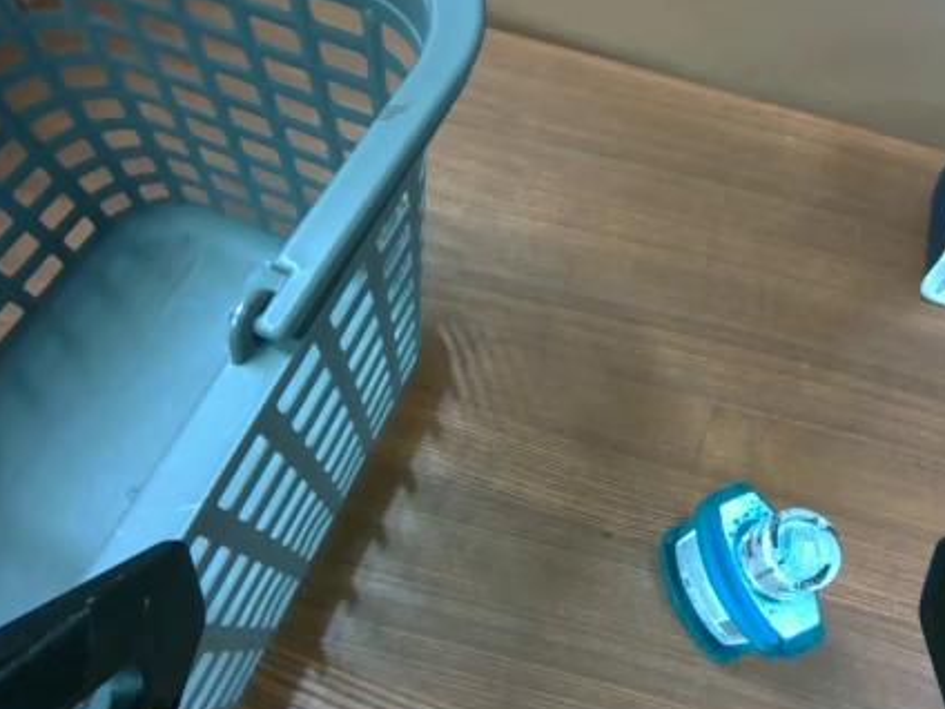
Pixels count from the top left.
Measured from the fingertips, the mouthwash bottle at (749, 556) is 22.7 cm away.
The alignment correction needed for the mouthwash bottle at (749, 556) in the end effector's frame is 7.8 cm right and 14.6 cm down.
